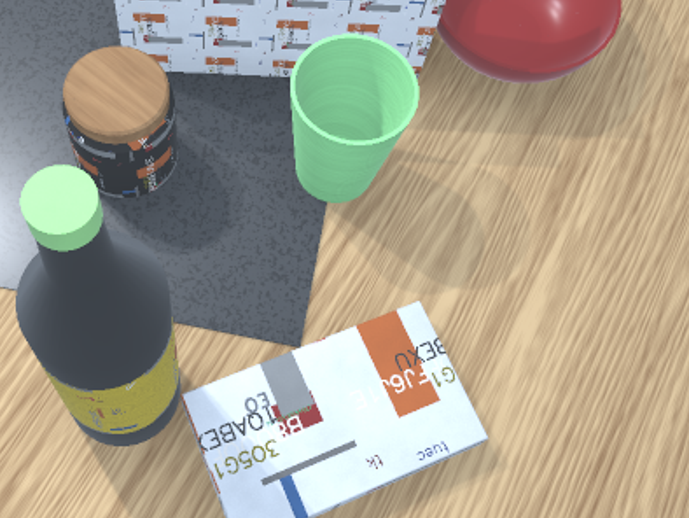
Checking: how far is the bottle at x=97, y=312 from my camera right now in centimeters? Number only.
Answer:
42.9
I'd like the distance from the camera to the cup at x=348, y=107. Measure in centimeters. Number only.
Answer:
69.8
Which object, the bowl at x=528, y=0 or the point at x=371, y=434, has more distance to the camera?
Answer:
bowl at x=528, y=0
